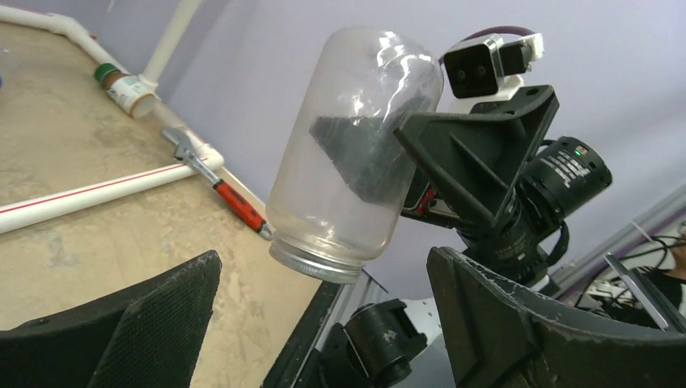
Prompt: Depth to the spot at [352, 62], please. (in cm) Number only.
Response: 17.2

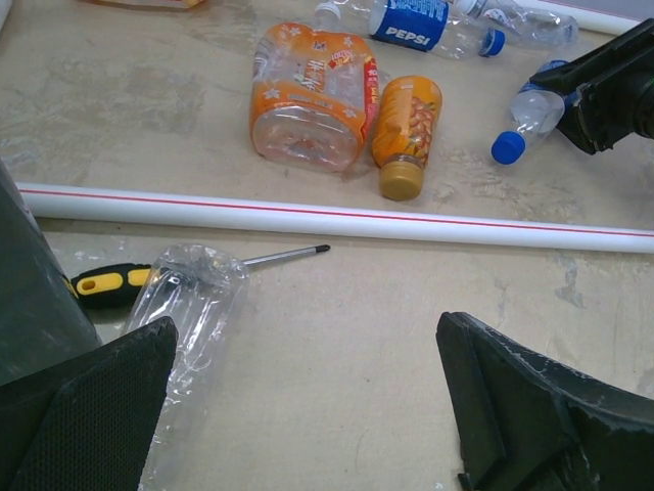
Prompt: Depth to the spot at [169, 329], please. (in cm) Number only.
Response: 14.0

